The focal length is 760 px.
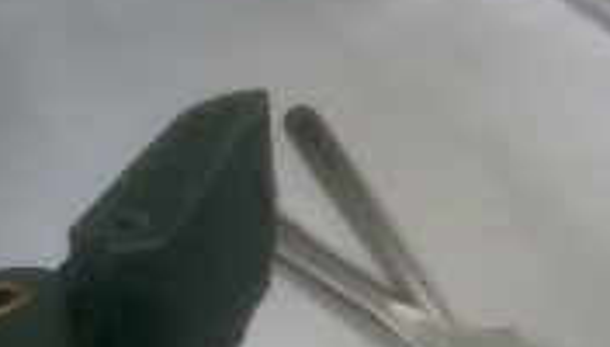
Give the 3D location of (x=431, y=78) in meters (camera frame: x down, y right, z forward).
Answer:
(-0.037, 0.049, 0.288)

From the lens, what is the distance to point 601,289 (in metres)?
0.22

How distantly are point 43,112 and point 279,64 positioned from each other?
10.1cm

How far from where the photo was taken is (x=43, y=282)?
2.87 inches

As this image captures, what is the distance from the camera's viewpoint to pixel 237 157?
8.6cm

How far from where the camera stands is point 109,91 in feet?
1.09

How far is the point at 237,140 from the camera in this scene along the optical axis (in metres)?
0.09

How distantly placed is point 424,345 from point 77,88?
0.20 meters

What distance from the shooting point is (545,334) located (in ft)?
0.72

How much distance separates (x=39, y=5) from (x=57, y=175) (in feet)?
0.37

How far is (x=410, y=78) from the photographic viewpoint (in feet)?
0.96

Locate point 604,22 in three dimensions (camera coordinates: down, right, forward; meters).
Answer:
(-0.059, 0.118, 0.281)

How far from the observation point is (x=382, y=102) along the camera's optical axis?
288mm

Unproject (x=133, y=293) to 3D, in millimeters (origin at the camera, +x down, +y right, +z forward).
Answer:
(10, -14, 71)

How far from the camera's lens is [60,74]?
347 millimetres

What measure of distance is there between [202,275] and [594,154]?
20.2 cm

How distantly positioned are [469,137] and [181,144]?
0.639 ft

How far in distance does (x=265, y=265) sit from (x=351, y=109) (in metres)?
0.20
